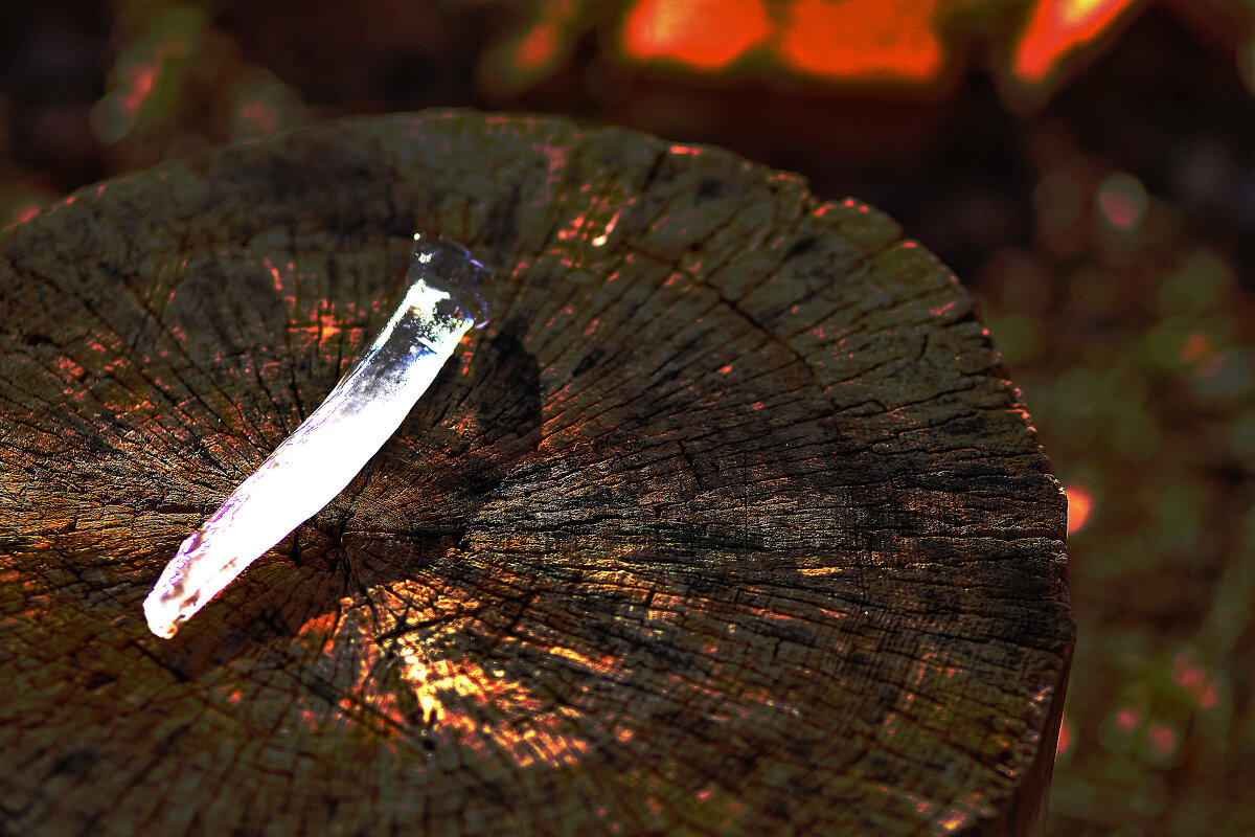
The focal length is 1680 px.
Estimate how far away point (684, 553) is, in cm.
34.8
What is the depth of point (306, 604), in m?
0.336
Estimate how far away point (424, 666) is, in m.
0.326
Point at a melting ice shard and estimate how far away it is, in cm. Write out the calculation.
Pixel: (328, 433)
Edge pixels: (156, 633), (479, 264)
Size in pixels = sqrt((479 - 156)^2 + (633 - 264)^2) = 490 px
Physical size ≈ 10.5 cm
Depth = focal length * physical size / size in pixels = 1680 * 10.5 / 490 = 36.0 cm
